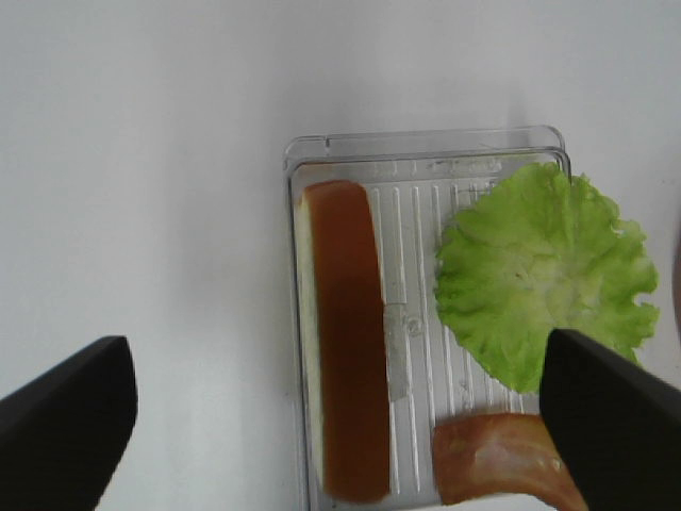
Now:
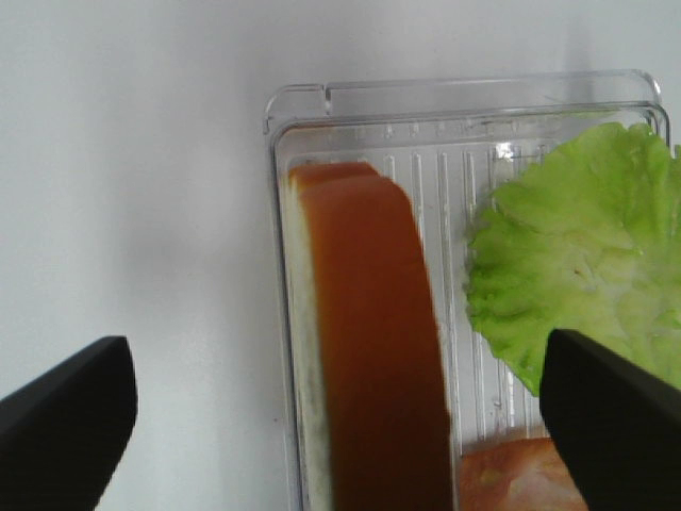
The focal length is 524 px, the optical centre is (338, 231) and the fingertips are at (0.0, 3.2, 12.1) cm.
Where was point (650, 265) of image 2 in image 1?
[565, 264]
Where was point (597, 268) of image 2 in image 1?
[531, 271]
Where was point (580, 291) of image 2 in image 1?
[520, 289]
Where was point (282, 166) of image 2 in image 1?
[296, 193]
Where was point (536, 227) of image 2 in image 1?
[487, 242]
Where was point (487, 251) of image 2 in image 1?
[450, 261]
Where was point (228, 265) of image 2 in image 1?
[254, 271]
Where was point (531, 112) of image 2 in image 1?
[476, 153]
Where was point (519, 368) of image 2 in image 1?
[478, 354]
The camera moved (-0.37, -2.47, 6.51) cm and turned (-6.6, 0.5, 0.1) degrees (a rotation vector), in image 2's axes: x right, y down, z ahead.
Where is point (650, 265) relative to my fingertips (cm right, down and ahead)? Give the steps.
Same point in image 1: (565, 264)
Lens distortion: small
With the camera's turn undone = (565, 264) rotated by (6.6, -0.5, -0.1) degrees = (559, 203)
Parallax in x = 559 - 650 = -91 px
Pixels from centre = 559 - 338 = 221 px
Depth = (focal length * move right - pixels from centre * move ahead) / parallax = (524 * (-0.37) - 221 * 6.51) / (-91) = (-193.88 - 1438.71) / (-91) = -1632.59 / (-91) = 17.9 cm
Right of the camera ~ 10.5 cm
Down from the camera ~ 1.1 cm
From the fingertips = (right, down, depth) - fingertips = (10.5, 1.1, 17.9) - (0.0, 3.2, 12.1) = (10.5, -2.1, 5.8) cm
If I closed now, would that point be between the fingertips? no
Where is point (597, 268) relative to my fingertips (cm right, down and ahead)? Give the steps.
Same point in image 1: (531, 271)
Lens distortion: small
With the camera's turn undone = (531, 271) rotated by (6.6, -0.5, -0.1) degrees = (525, 210)
Parallax in x = 525 - 597 = -72 px
Pixels from centre = 525 - 338 = 187 px
Depth = (focal length * move right - pixels from centre * move ahead) / parallax = (524 * (-0.37) - 187 * 6.51) / (-72) = (-193.88 - 1217.37) / (-72) = -1411.25 / (-72) = 19.6 cm
Right of the camera = (x - centre x) * depth / focal length = (597 - 338) * 19.6 / 524 = 9.7 cm
Down from the camera = (y - centre y) * depth / focal length = (268 - 231) * 19.6 / 524 = 1.4 cm
From the fingertips = (right, down, depth) - fingertips = (9.7, 1.4, 19.6) - (0.0, 3.2, 12.1) = (9.7, -1.8, 7.5) cm
If I closed now, would that point be between the fingertips? no
